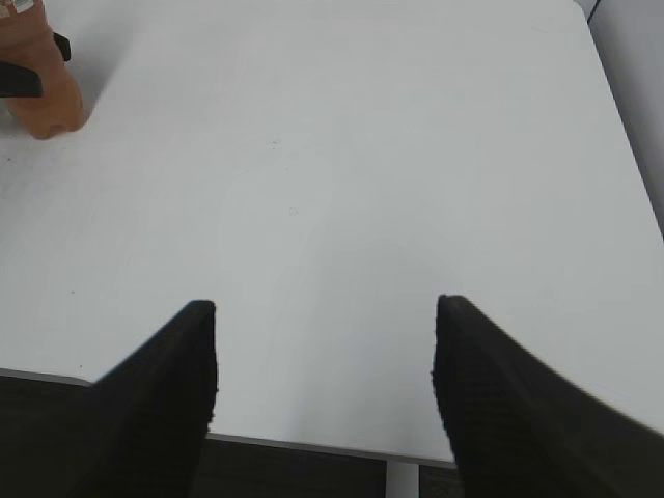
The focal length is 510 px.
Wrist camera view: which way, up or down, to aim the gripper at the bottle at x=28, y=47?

Go up.

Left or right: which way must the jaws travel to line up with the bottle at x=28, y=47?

Looks like left.

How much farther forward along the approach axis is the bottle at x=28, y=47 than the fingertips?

33.3 centimetres forward.

